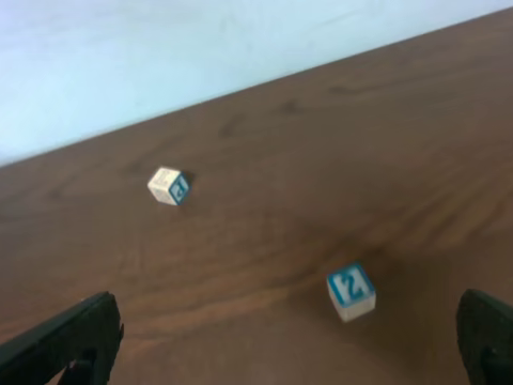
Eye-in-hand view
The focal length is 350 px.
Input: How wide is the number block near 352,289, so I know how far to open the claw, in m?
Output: 0.033
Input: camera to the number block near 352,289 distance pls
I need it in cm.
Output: 27.2
